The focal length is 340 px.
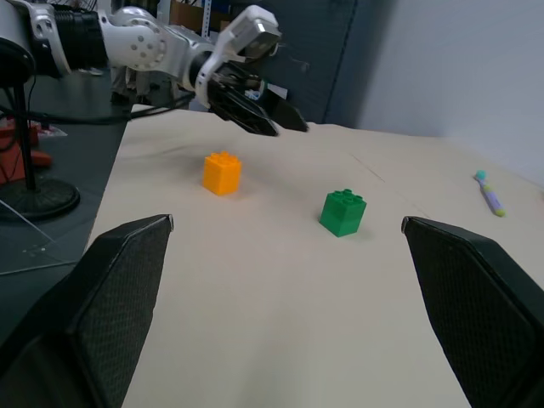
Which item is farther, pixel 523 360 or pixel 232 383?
pixel 232 383

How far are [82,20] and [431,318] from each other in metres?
0.374

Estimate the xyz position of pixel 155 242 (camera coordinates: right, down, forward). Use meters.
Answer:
(-0.029, 0.010, 0.087)

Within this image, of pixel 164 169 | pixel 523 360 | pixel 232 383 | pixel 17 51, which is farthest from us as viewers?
pixel 164 169

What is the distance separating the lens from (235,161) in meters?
0.367

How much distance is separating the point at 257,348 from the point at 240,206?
18.0 centimetres

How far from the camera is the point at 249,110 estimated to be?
340mm

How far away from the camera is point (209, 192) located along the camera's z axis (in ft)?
1.229

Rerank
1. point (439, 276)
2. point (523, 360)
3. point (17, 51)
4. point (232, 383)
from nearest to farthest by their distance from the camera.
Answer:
1. point (523, 360)
2. point (439, 276)
3. point (232, 383)
4. point (17, 51)

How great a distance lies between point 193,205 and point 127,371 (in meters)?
0.286

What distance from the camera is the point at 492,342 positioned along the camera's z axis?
0.062 metres

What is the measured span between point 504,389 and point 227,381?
157 millimetres

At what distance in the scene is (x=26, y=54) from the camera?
0.295 m

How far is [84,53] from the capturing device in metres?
0.325

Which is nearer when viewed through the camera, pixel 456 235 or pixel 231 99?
pixel 456 235

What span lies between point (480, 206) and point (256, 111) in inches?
15.42

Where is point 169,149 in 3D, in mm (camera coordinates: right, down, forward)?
(-135, -72, 457)

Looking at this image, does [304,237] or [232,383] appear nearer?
[232,383]

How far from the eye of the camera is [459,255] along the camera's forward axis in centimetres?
7.3

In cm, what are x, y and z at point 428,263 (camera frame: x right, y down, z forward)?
(4.1, 1.6, 8.6)

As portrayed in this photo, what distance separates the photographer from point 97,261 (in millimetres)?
65

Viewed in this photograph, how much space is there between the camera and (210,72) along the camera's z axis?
0.349 m

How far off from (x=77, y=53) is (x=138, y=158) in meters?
0.132
